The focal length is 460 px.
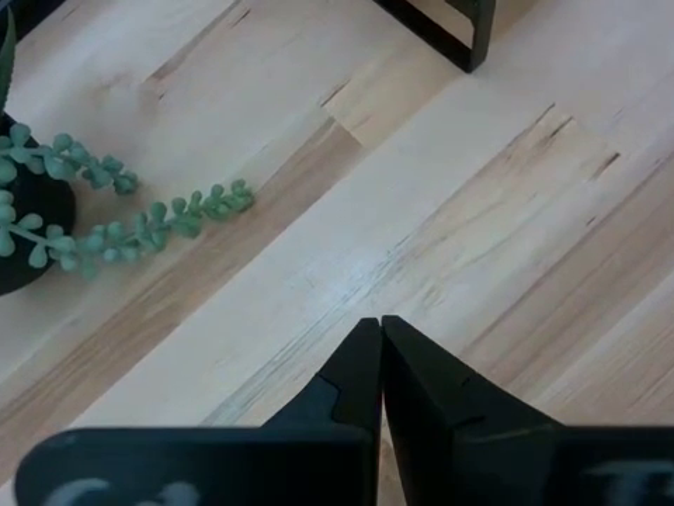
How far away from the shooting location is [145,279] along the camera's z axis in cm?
23.4

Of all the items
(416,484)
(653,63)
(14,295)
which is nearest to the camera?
(416,484)

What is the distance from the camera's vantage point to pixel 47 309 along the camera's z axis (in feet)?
0.789

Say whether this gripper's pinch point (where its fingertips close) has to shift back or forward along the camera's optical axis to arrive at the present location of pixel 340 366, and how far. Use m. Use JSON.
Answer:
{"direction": "back", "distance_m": 0.033}

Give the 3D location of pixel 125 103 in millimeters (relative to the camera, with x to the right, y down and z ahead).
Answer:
(-124, -88, 266)

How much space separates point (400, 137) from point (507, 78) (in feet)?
0.195

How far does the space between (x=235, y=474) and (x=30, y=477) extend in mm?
17

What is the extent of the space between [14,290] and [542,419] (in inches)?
10.18

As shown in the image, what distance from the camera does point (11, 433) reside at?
227 mm

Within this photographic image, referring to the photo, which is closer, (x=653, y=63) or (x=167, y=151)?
(x=653, y=63)

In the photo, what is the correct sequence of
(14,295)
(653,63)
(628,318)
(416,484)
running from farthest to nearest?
(14,295) > (653,63) > (628,318) > (416,484)

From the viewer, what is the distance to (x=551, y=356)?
188 mm

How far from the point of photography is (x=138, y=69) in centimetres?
27.0

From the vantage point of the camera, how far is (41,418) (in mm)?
226

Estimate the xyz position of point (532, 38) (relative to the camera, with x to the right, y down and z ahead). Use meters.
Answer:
(0.098, -0.107, 0.226)

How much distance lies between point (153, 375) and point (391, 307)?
0.393 feet

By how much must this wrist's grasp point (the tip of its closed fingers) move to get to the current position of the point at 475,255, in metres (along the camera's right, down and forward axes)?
(0.052, -0.019, 0.095)

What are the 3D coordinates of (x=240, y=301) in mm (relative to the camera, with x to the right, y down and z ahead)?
(-47, 24, 221)

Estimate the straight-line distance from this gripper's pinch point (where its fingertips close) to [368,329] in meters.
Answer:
0.014

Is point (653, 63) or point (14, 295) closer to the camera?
point (653, 63)

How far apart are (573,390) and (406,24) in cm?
19.5

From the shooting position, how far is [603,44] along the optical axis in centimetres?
21.8

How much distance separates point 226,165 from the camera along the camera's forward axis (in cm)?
24.1

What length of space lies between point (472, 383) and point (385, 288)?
138mm

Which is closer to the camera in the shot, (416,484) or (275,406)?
(416,484)

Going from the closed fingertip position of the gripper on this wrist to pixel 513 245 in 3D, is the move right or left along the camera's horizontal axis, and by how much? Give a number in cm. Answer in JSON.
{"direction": "right", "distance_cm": 6.9}

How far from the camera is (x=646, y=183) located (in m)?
0.198
